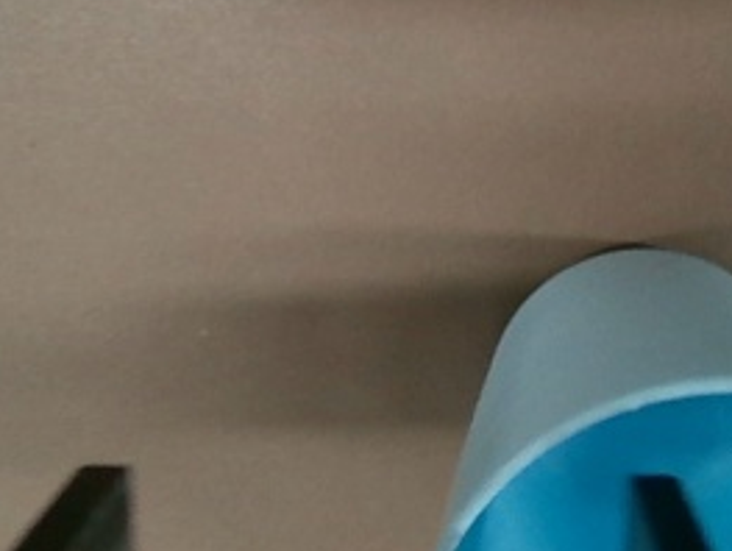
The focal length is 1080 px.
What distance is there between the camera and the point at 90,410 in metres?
0.23

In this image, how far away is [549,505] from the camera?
0.687 ft

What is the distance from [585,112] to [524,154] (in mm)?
14

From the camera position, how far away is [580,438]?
0.22m

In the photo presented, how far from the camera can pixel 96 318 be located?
22.0cm

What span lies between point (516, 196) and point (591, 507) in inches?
2.43

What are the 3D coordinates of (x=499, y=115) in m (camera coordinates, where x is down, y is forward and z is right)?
(-0.030, 0.197, 0.025)

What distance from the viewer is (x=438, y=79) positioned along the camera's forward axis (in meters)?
0.20

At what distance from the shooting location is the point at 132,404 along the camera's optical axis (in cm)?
22.5

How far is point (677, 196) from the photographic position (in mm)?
199

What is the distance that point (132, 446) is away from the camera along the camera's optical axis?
0.23 metres

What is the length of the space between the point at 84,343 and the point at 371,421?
59mm

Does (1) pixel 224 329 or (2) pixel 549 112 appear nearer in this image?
(2) pixel 549 112

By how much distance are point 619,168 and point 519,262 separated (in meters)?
0.03

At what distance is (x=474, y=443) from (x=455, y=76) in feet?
0.24

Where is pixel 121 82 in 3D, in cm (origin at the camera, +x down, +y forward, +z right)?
(-3.7, 20.3, -4.6)

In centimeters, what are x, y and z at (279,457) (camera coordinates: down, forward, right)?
(3.6, 22.5, -1.7)

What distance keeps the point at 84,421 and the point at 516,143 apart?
4.08 inches

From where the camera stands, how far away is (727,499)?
0.21 metres
